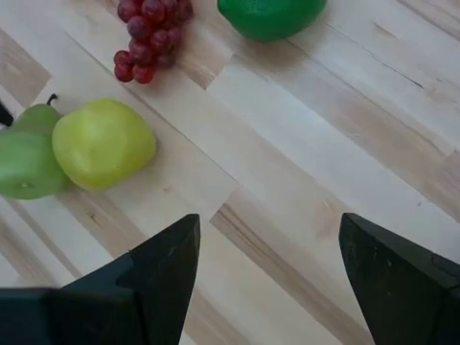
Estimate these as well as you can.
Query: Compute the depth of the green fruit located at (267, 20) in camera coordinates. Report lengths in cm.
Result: 23.0
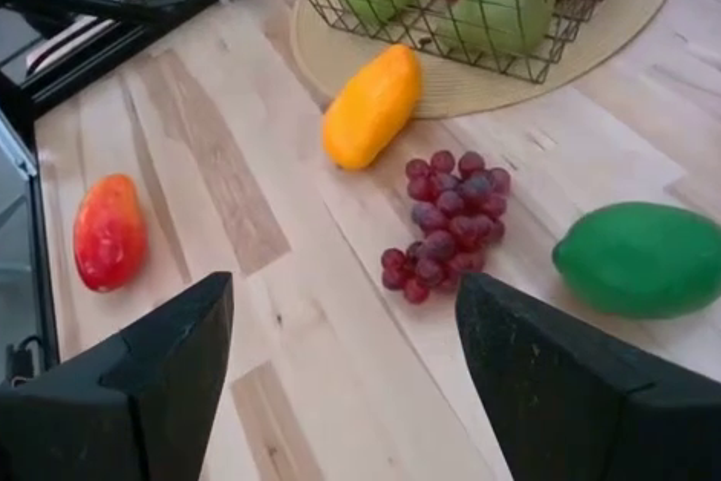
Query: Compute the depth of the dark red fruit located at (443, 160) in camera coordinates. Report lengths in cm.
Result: 37.0
